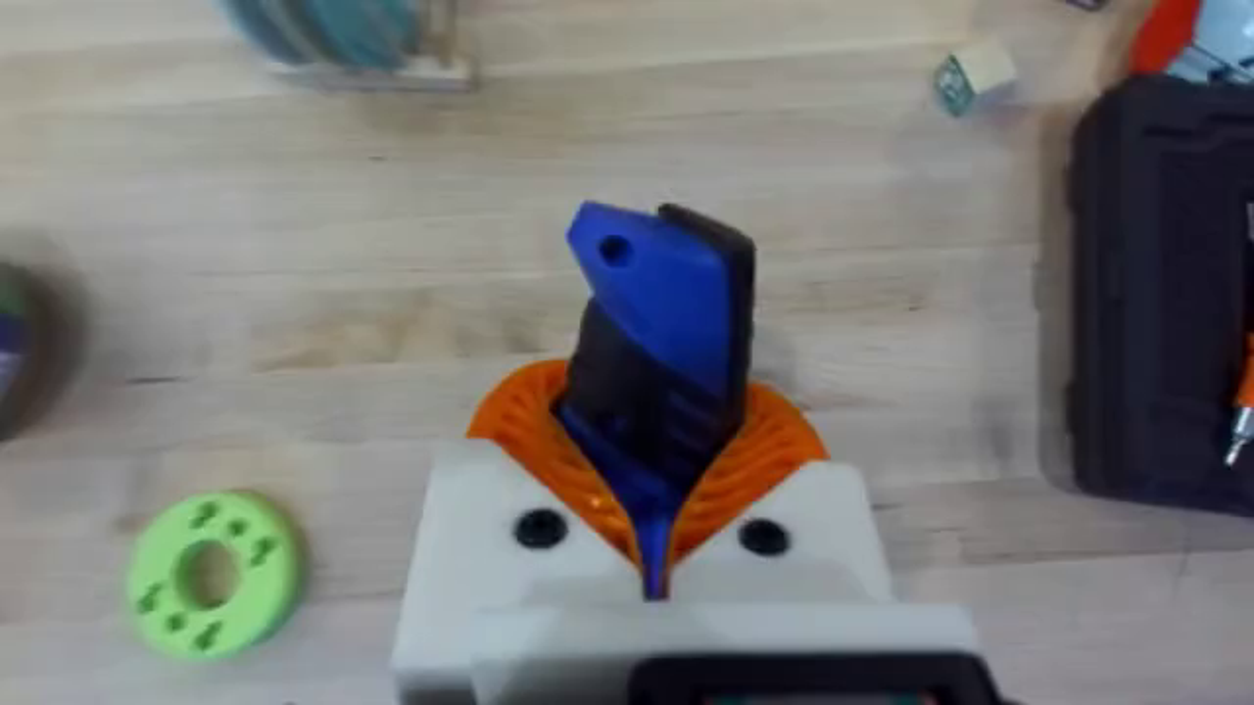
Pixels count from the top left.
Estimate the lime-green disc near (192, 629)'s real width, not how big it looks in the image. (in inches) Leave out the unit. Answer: 3.6
